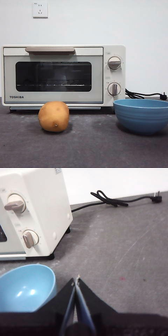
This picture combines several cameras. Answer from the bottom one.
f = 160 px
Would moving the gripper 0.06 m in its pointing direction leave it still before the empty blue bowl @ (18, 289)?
yes
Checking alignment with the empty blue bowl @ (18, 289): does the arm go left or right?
left
